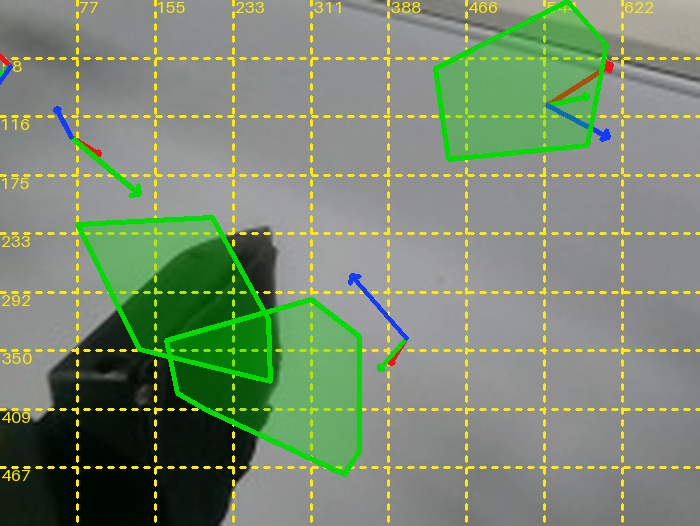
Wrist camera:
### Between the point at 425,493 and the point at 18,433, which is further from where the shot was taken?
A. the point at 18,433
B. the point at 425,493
B. the point at 425,493

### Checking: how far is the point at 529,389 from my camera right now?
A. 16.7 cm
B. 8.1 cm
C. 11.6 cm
A. 16.7 cm

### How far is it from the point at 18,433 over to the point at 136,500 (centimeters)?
1.2 cm.

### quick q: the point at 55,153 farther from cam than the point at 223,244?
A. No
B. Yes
B. Yes

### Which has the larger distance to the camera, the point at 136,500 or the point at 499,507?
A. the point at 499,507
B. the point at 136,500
A. the point at 499,507

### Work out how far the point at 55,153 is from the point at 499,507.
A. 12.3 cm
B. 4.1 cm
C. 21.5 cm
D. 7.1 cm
C. 21.5 cm

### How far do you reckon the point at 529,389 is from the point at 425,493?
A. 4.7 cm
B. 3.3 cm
B. 3.3 cm

